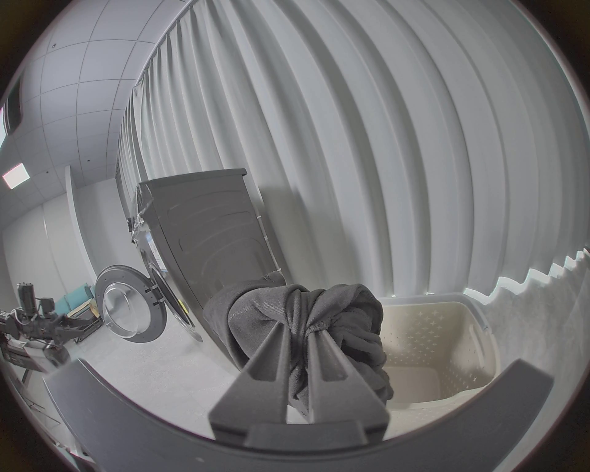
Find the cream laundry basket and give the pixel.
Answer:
[442,344]

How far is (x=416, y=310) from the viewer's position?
0.33 m

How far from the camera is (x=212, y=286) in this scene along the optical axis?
431 millimetres

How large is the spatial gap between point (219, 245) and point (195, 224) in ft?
0.33

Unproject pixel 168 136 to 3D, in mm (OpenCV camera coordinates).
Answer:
(-1069, -828, 983)

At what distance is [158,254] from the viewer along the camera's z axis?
33.0cm

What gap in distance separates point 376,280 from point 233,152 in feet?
3.29

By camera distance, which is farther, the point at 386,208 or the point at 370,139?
the point at 386,208

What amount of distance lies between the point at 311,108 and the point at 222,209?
0.57m

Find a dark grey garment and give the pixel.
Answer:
[288,319]

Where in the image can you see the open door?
[129,304]

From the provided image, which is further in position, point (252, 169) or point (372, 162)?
point (252, 169)

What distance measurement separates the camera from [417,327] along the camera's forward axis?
33.7 cm

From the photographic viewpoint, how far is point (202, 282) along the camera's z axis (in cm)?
40.7

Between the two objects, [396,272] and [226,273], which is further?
[396,272]

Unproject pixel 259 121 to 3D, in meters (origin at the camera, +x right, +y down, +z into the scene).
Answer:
(-0.179, -0.573, 0.693)

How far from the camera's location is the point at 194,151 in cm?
95.3

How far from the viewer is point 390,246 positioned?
66.3 centimetres

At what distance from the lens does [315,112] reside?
58.5 centimetres

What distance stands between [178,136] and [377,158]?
1.37 meters
